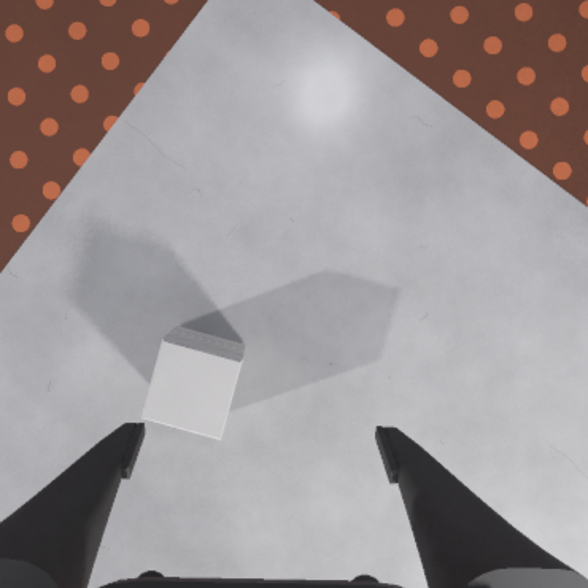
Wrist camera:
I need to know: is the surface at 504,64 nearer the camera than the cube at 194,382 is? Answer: No.
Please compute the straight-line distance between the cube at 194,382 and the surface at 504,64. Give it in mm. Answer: Approximately 243 mm.
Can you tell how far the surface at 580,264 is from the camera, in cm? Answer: 28.4 cm, roughly.
